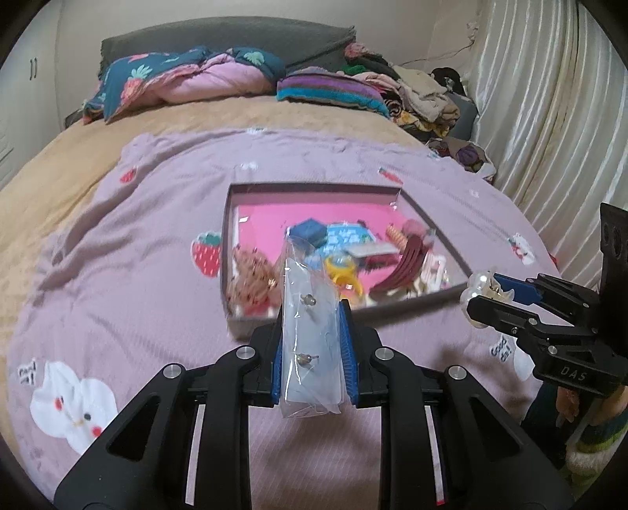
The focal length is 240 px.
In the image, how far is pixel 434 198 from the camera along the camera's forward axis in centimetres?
47.9

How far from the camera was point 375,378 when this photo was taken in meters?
0.069

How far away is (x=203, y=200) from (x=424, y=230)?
1.123 feet

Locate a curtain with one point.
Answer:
[550,117]

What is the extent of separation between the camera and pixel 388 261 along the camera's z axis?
1.026ft

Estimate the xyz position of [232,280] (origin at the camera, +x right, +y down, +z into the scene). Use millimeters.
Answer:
(-76, 29, 217)

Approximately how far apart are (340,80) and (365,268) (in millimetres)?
1171

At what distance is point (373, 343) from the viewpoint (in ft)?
0.281

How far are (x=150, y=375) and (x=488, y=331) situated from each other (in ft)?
1.315

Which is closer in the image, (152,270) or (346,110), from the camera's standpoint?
(152,270)

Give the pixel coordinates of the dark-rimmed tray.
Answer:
(232, 251)

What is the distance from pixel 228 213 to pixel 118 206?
20.4cm

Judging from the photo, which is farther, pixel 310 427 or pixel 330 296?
pixel 310 427

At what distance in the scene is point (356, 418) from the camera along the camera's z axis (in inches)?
6.78

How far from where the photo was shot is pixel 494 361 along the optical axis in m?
0.224

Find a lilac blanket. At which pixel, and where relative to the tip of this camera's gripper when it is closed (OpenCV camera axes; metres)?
[117,255], offset (-0.261, -0.027, 0.113)

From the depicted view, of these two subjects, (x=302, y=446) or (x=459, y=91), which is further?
(x=459, y=91)

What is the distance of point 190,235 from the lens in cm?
28.8

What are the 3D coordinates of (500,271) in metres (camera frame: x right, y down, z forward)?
(0.342, 0.040, 0.344)

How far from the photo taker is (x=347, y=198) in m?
0.406

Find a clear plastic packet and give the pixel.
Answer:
(309, 334)
